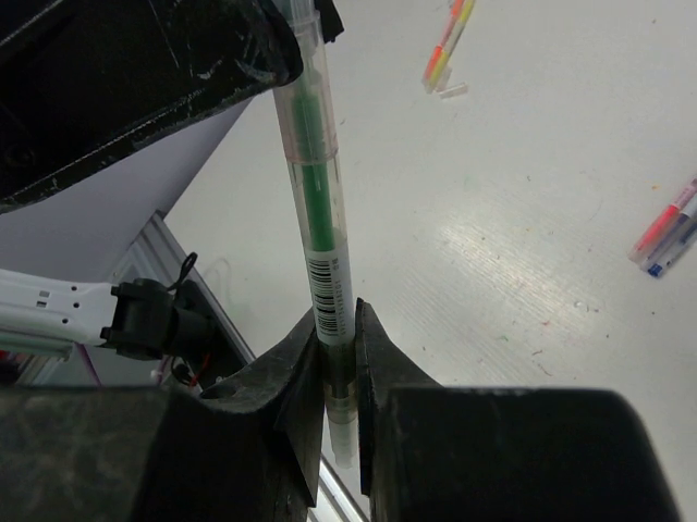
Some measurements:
[INFO] point 191,372 range from camera: 58.0 cm.
[INFO] point 196,244 range from camera: 68.2 cm.
[INFO] true distance point 196,244 to point 47,74: 63.7 cm.
[INFO] point 49,284 z distance from camera: 42.5 cm.
[INFO] which farther point 47,74 vs point 603,386: Point 603,386.
